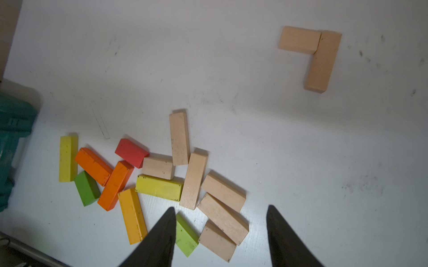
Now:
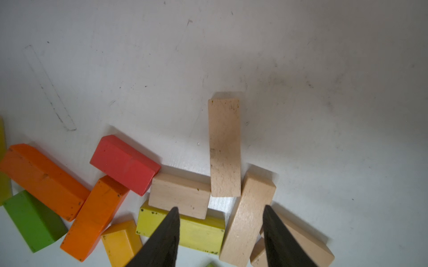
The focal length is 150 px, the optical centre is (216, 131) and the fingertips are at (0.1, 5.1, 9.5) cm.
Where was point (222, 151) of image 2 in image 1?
[177, 140]
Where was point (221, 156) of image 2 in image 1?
[176, 142]
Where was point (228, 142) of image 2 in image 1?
[180, 134]
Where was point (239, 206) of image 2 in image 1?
[188, 170]
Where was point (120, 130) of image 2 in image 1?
[130, 136]
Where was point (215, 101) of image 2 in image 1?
[172, 114]
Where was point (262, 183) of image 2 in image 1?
[198, 155]
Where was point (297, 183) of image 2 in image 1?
[222, 156]
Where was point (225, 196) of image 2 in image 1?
[180, 164]
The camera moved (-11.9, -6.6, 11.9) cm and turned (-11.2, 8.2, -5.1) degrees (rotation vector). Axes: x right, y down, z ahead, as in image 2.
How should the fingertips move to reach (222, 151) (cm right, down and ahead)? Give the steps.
Same point in image 1: (177, 140)
Lens distortion: small
Corrected for the turn = (177, 140) rotated by (11.2, -8.2, 5.1) degrees = (153, 106)
Shift in x = 153 - 222 = -69 px
Pixels from centre = 153 - 216 = -63 px
Depth = (focal length * move right - pixels from centre * move ahead) / shift = (150 * (-11.9) - (-63) * 11.9) / (-69) = (-1785 - (-749.7)) / (-69) = -1035.3 / (-69) = 15.0 cm
Right of the camera = (x - centre x) * depth / focal length = (222 - 216) * 15.0 / 150 = 0.6 cm
Down from the camera = (y - centre y) * depth / focal length = (151 - 131) * 15.0 / 150 = 2.0 cm
From the fingertips = (right, down, depth) - fingertips = (0.6, 2.0, 15.0) - (0.1, 5.1, 9.5) = (0.5, -3.1, 5.5) cm
Between the fingers? no
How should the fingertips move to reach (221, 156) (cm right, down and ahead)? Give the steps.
Same point in image 1: (176, 142)
Lens distortion: small
Corrected for the turn = (176, 142) rotated by (11.2, -8.2, 5.1) degrees = (152, 108)
Shift in x = 152 - 221 = -69 px
Pixels from centre = 152 - 216 = -64 px
Depth = (focal length * move right - pixels from centre * move ahead) / shift = (150 * (-11.9) - (-64) * 11.9) / (-69) = (-1785 - (-761.6)) / (-69) = -1023.4 / (-69) = 14.8 cm
Right of the camera: about 0.5 cm
Down from the camera: about 2.3 cm
From the fingertips = (right, down, depth) - fingertips = (0.5, 2.3, 14.8) - (0.1, 5.1, 9.5) = (0.4, -2.8, 5.3) cm
Between the fingers? no
